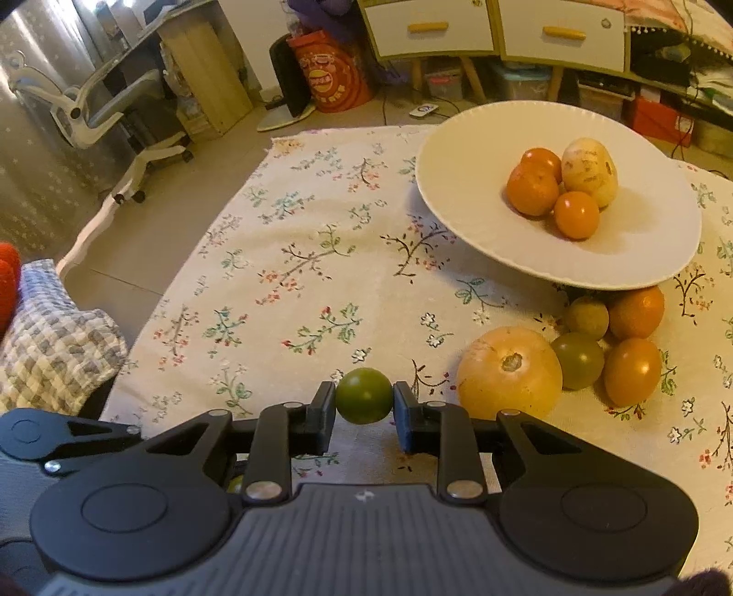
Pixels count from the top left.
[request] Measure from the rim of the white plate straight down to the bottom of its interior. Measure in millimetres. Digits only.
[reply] 31
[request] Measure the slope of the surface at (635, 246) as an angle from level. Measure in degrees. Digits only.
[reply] 29
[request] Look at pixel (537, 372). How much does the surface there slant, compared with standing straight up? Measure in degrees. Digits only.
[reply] 74
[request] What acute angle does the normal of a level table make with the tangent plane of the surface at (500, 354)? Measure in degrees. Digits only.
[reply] 82
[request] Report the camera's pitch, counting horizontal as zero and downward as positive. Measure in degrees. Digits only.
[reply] 53
